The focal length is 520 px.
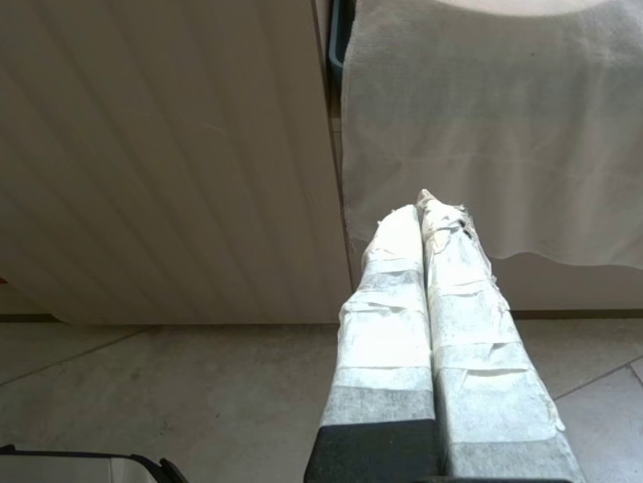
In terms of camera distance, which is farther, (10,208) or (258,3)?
(10,208)

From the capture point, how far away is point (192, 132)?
0.40 meters

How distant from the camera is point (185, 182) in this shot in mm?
456

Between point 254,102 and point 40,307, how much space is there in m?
0.55

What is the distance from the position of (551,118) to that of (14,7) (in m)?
0.36

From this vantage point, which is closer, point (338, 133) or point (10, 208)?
point (338, 133)

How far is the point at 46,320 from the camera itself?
801 mm

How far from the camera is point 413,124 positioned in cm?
39.1

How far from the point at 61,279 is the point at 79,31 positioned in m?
0.38

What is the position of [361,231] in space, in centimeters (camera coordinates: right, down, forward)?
(4.0, -1.0, 51.2)

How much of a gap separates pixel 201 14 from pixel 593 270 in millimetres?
485

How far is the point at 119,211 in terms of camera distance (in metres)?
0.50

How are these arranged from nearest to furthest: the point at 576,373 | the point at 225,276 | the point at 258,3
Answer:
the point at 258,3 < the point at 225,276 < the point at 576,373

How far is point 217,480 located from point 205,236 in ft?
1.07

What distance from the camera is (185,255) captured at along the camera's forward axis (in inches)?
22.24

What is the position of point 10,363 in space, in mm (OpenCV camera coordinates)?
(-441, 175, 774)

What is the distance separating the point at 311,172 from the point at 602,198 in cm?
26.1

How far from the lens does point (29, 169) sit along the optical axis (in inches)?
17.97

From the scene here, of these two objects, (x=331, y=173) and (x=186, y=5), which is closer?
(x=186, y=5)

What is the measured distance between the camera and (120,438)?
27.39 inches

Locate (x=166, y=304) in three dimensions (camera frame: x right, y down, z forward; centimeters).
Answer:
(-19.5, 8.0, 67.2)

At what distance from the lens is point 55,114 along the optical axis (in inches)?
15.65

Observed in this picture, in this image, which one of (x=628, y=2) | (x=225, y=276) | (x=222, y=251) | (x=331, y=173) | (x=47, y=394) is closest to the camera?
(x=628, y=2)
